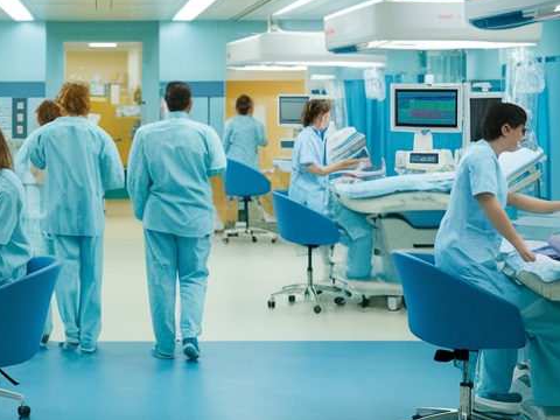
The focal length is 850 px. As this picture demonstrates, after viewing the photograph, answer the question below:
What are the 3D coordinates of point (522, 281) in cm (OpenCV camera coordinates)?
(97, 28, 385)

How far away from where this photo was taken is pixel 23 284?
3.05 meters

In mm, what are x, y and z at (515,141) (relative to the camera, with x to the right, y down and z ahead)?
(1020, -319, 4067)

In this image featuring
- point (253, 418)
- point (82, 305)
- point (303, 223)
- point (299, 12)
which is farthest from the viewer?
point (299, 12)

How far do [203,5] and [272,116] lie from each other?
238cm

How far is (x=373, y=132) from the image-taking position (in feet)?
31.5

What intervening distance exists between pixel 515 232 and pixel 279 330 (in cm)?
231

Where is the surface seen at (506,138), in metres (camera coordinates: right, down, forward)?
(0.98, -0.33, 4.05)

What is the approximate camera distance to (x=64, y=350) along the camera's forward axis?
512cm

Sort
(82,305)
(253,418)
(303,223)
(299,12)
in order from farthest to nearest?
(299,12), (303,223), (82,305), (253,418)

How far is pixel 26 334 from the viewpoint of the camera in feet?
10.3

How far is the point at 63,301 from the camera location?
16.6 ft

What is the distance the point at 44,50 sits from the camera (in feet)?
33.2

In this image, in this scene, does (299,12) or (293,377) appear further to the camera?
(299,12)

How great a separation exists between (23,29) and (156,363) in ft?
21.3

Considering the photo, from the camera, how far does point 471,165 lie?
3911 mm

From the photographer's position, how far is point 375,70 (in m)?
8.76

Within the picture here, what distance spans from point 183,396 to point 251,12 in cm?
608

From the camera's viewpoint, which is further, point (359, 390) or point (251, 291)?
point (251, 291)

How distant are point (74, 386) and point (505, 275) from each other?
217 cm

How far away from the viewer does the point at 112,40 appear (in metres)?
11.0

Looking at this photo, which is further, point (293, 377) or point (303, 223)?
point (303, 223)

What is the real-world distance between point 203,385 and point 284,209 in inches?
82.2
